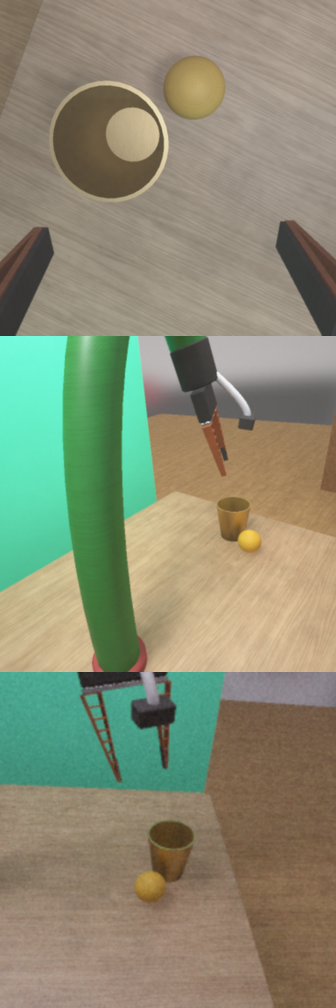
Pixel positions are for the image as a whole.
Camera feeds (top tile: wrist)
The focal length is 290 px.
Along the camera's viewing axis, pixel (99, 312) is 13.9 inches out.
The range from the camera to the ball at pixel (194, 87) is 9.6 inches.
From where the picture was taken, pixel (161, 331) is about 13.8 inches away.
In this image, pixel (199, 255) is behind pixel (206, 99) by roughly 3.2 inches.
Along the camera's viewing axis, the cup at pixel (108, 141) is 12.2 inches out.
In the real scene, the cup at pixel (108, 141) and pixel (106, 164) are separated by 1.5 inches, point to point.
